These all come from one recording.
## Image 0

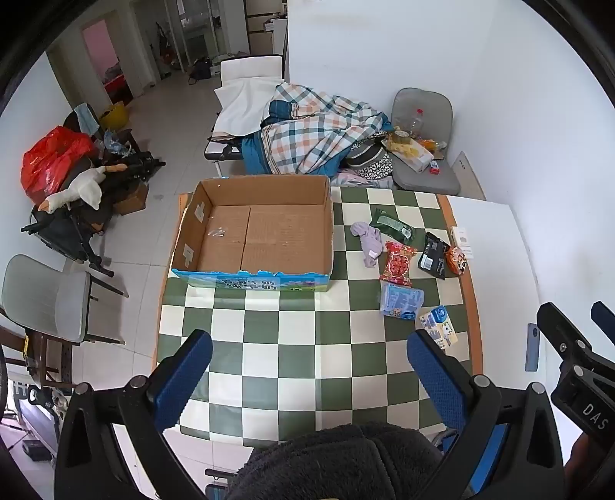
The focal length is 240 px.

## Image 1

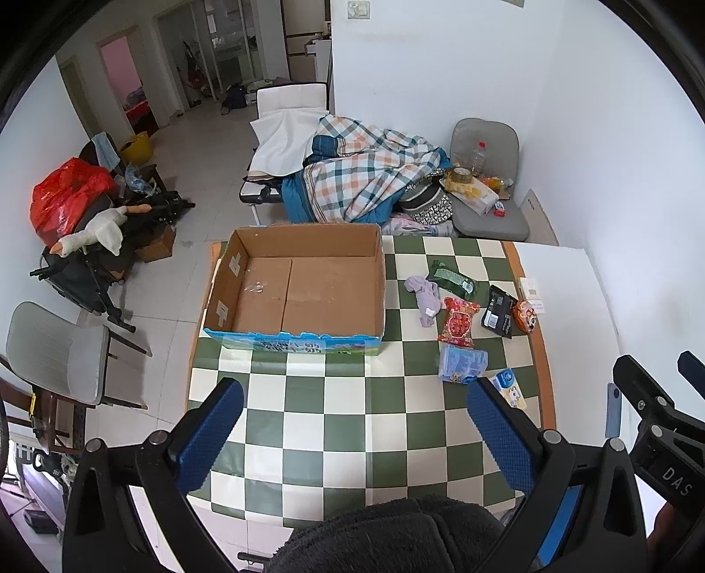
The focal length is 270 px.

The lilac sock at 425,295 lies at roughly 0.571 meters from the camera.
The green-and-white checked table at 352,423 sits 0.483 meters from the camera.
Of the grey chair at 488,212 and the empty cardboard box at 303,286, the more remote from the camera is the grey chair.
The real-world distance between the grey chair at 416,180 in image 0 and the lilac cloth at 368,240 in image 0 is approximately 0.763 meters.
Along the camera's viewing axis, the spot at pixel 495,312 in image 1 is 0.569 meters out.
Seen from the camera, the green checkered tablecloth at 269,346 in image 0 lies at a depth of 0.491 meters.
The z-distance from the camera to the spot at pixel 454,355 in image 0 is 0.476 meters.
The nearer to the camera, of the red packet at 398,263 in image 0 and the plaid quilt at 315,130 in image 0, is the red packet.
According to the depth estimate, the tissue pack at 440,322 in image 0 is 0.449 meters from the camera.
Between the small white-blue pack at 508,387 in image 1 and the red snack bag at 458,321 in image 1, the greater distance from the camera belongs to the red snack bag.
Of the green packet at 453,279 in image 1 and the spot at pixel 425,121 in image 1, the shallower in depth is the green packet at 453,279 in image 1.
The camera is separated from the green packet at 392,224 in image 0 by 0.576 meters.
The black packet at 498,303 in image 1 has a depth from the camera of 0.577 meters.
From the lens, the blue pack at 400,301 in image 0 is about 0.497 meters away.
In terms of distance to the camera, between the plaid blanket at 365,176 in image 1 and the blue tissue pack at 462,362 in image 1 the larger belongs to the plaid blanket.
